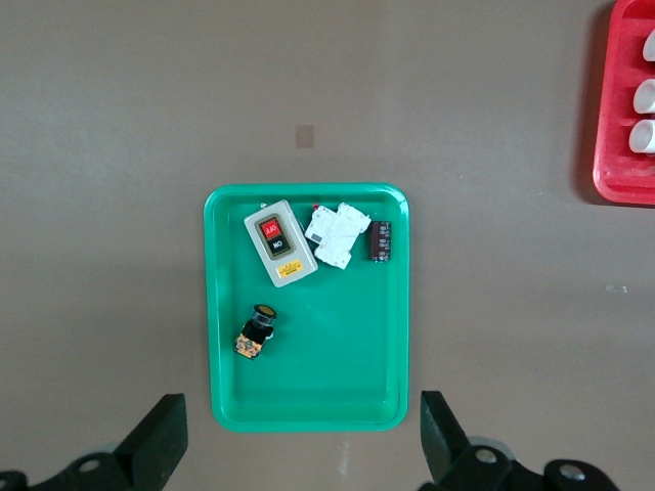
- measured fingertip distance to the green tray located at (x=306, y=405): 42 cm.
